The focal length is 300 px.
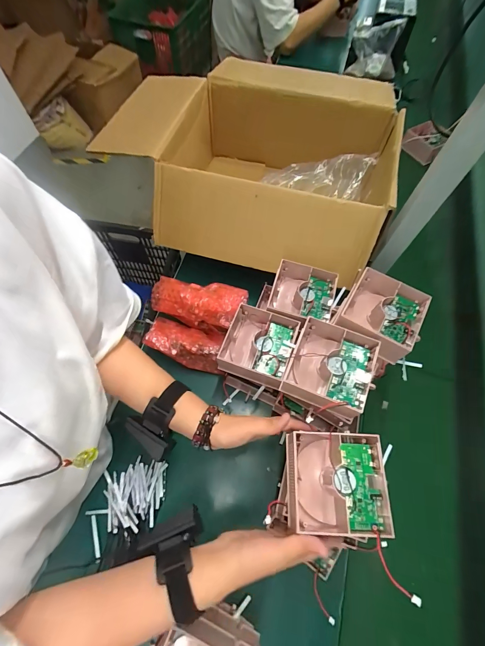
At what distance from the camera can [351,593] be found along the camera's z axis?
1.541ft

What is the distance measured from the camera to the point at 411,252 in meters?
0.80

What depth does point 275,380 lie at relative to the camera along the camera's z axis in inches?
16.81

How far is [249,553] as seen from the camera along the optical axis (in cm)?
30.6

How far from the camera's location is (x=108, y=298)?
35.2cm

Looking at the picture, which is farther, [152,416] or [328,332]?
[328,332]

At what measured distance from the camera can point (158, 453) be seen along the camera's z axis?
38.4 cm

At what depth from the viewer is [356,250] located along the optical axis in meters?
0.53

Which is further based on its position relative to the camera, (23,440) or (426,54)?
(426,54)

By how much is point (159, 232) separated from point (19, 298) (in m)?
0.42

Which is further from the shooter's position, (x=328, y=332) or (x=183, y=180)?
(x=183, y=180)

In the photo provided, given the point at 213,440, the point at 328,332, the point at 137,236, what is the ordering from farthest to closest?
the point at 137,236, the point at 328,332, the point at 213,440

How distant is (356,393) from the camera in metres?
0.38

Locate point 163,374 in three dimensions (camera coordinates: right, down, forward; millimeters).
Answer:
(-102, 67, 390)

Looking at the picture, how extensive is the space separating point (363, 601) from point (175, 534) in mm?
349

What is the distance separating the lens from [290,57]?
1141 millimetres

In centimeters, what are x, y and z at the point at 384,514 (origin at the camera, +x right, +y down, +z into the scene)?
(15.3, 20.7, 32.6)

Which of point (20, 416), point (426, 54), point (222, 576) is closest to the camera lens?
point (20, 416)

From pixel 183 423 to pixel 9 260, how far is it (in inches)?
9.98

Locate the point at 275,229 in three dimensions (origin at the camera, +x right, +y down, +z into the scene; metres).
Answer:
(0.057, -0.158, 0.511)

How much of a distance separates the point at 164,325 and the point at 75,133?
79.94 inches

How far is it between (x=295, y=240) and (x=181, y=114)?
438 millimetres
